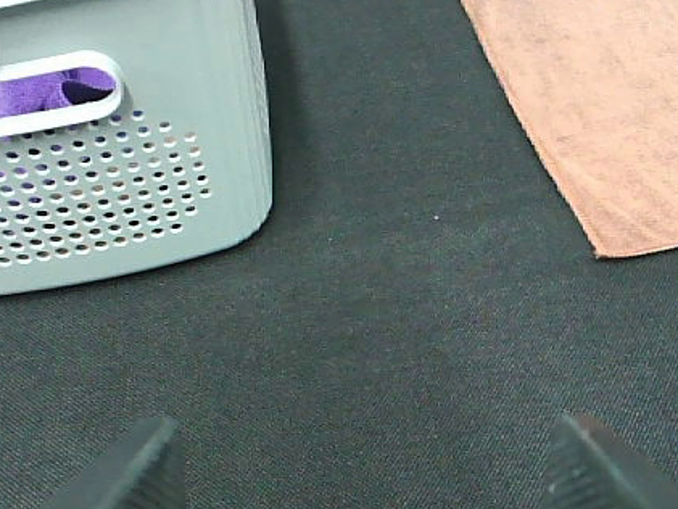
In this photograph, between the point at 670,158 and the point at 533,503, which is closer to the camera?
the point at 533,503

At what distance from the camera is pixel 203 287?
464mm

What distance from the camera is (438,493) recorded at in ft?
1.226

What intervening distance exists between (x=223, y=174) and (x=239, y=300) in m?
0.075

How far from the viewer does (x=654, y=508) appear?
0.088m

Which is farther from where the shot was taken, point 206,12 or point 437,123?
point 437,123

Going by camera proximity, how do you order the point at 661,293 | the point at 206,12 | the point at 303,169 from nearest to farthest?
the point at 206,12
the point at 661,293
the point at 303,169

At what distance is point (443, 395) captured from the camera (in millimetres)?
408

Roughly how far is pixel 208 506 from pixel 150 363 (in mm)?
91

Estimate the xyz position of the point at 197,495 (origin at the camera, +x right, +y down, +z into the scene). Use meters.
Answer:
(-0.068, 0.115, 0.382)

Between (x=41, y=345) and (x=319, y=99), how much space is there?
0.829 feet

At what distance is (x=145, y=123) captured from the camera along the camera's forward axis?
0.387m

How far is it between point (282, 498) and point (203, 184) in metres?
0.168

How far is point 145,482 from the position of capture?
10.3cm

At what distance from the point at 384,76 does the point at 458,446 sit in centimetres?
29.6

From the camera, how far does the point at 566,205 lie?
1.601 ft

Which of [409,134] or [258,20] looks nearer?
[409,134]

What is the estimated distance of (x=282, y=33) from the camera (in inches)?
24.46

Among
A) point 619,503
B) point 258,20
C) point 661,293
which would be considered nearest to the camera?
point 619,503

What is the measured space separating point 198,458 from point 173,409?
1.26 inches

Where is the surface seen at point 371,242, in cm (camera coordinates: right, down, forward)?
(1.9, -0.7, 47.8)

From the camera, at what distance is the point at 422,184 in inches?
19.96

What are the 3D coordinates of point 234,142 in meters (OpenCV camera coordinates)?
(-0.054, -0.058, 0.417)
